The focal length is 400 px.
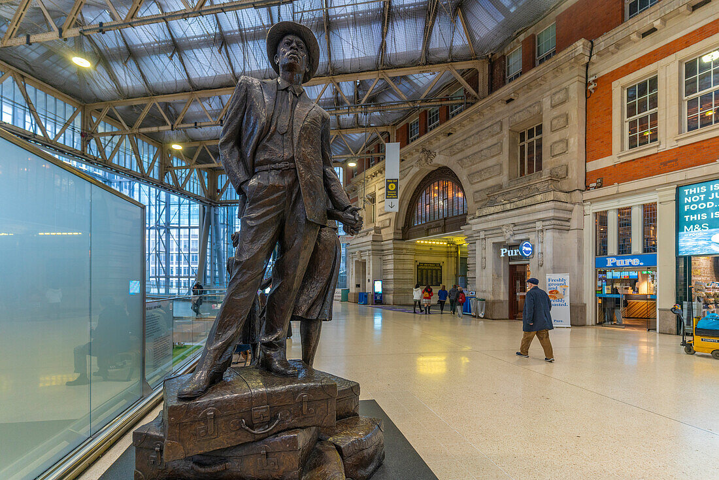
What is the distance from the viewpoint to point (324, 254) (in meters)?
2.68

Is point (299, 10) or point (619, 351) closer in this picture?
point (619, 351)

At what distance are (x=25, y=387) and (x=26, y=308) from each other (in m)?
0.44

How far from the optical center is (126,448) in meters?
2.86

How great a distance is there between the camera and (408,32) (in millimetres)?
14938

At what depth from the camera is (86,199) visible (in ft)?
9.98

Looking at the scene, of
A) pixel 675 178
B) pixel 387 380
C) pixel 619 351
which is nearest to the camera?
pixel 387 380

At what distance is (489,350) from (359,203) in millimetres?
22299

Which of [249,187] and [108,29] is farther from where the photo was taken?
[108,29]

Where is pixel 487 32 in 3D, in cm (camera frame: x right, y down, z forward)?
(498, -809, 1570)

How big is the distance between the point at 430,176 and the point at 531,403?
18896 mm

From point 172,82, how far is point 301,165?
1672cm

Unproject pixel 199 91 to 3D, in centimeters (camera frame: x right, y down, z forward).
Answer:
(-642, -597, 1617)

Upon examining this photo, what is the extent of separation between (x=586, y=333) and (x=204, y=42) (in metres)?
15.5

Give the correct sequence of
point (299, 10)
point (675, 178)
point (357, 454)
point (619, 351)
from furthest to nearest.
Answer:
1. point (299, 10)
2. point (675, 178)
3. point (619, 351)
4. point (357, 454)

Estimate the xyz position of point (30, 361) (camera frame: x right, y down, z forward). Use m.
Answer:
(-1.87, 0.69, 2.29)

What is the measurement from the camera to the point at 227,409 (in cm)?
204

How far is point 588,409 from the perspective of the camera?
396 cm

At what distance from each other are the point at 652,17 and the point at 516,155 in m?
6.01

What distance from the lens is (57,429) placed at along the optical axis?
2.51 metres

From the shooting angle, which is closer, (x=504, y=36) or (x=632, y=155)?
(x=632, y=155)

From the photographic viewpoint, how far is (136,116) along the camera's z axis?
71.6 ft

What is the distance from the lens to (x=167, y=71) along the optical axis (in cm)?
1590
